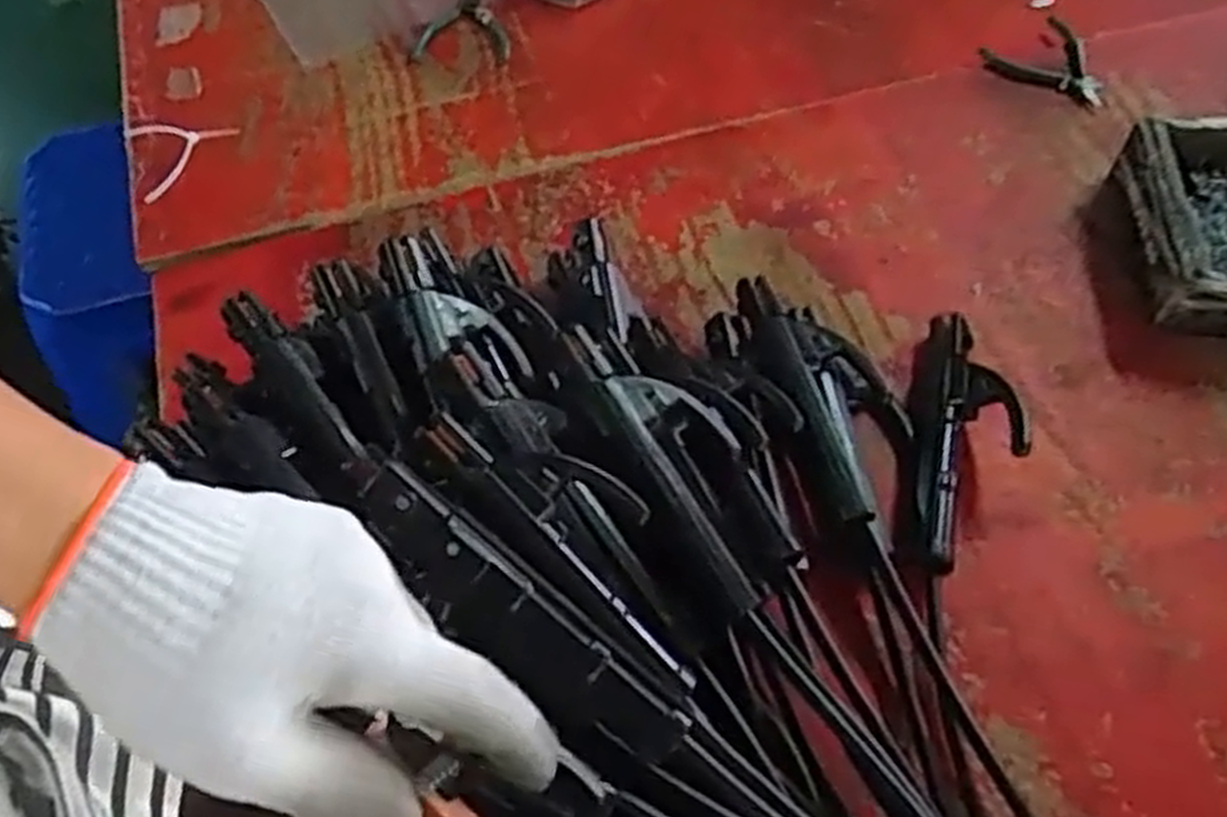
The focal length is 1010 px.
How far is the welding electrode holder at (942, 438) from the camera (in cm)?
69.2
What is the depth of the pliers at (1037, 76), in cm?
93.4
